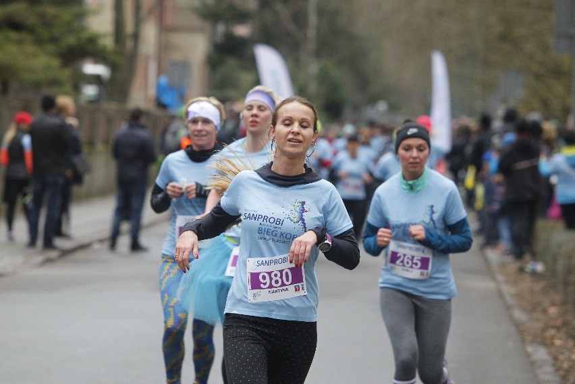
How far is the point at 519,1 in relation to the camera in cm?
4153

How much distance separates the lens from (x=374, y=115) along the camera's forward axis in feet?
219

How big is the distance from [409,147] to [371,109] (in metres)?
72.5

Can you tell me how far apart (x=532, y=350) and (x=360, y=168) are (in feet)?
26.7

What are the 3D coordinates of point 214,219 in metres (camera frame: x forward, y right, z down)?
(5.18, -0.34, 0.13)

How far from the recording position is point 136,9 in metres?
33.4

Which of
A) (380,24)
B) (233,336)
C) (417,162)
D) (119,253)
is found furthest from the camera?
(380,24)

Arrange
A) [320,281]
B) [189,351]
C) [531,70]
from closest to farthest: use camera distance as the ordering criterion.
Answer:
[189,351]
[320,281]
[531,70]

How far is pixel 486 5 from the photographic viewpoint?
45812 mm

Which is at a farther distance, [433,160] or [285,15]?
[285,15]

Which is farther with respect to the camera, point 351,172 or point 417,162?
point 351,172

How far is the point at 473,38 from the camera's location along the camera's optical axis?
184 ft

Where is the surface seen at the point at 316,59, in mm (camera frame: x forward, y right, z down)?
(64188, 1668, -7713)

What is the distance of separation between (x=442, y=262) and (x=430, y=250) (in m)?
0.13

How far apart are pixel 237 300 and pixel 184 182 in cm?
208

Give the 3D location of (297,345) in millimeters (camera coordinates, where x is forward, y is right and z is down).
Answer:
(4977, 44, 692)

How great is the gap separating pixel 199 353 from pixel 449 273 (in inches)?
62.1

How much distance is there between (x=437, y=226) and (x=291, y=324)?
1.77m

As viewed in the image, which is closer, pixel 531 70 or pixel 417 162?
pixel 417 162

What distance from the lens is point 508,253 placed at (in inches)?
637

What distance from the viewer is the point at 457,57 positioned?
6128cm

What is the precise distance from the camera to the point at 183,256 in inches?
194

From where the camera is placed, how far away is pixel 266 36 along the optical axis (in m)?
55.6
